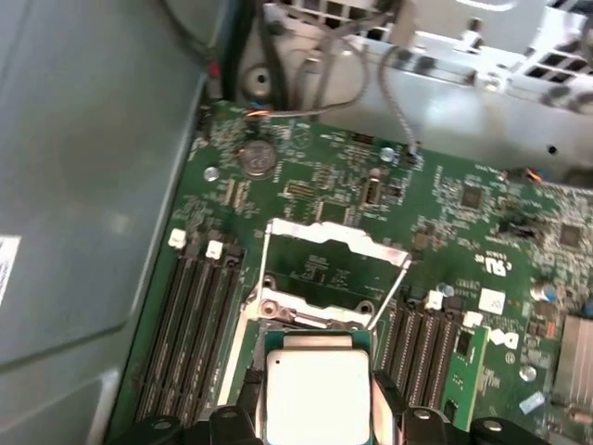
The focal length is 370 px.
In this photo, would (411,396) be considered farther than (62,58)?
Yes

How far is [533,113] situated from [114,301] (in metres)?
0.262

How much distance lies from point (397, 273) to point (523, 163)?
0.107 meters

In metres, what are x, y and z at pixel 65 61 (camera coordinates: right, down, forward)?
(-0.068, -0.049, 0.107)

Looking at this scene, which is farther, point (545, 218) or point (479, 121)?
point (479, 121)

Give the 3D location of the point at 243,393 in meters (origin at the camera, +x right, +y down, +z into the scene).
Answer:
(-0.018, 0.056, 0.123)

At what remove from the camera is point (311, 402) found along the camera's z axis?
14.2 centimetres

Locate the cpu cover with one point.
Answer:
[325,232]

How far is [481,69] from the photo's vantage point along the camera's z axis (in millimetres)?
222

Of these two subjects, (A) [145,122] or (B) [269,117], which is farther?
(B) [269,117]

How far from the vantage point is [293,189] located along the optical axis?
0.208 meters

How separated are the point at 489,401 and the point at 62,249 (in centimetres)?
21.5

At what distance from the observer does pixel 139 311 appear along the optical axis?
20.1cm

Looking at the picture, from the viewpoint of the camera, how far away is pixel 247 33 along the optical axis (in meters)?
0.236

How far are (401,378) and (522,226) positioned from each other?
103 millimetres

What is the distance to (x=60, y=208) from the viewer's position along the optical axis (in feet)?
0.393

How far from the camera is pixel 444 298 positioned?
0.613ft

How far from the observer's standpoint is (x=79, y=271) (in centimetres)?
13.8
